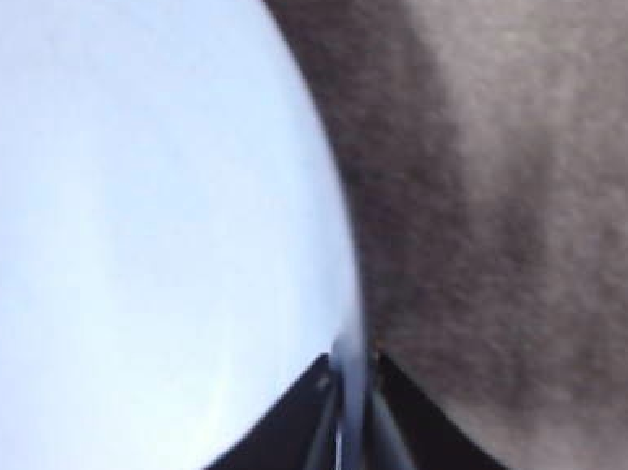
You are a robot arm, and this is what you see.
Q1. Find the distance between the surface at (x=494, y=122) and the camera.
A1. 12.6 centimeters

Q2. From the camera, how far is the surface at (x=236, y=284)?
A2. 15.0 centimeters

Q3. how far away is the surface at (x=171, y=154) from the camera in this shot
A3. 15.4 centimeters

